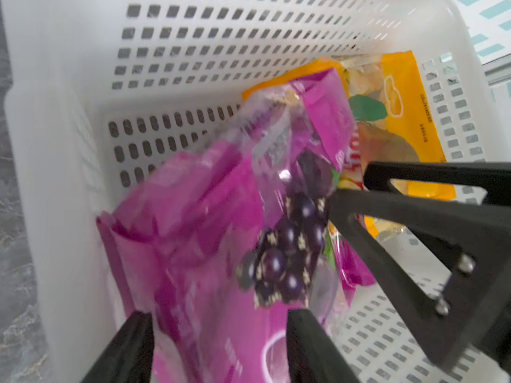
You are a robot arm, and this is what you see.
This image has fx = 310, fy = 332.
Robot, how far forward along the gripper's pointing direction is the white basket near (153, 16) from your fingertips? 11.0 centimeters.
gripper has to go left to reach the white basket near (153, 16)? Yes.
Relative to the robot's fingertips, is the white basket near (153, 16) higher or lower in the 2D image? Higher.
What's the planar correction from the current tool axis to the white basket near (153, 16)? 3.2 centimeters left, 7.7 centimeters up.
